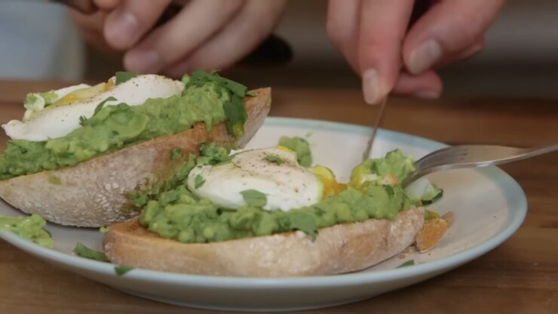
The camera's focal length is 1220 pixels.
At full length, the slice of toasted bread located at <268, 248> measures close to 4.6 inches.
Measured end to end, the poached egg located at <84, 104> is approximately 3.1 inches.
When the runny egg yolk located at <84, 93> and the slice of toasted bread located at <268, 248> are compared by distance to the camera, the closer is the slice of toasted bread.
The depth of the silver knife is 25.2 inches.
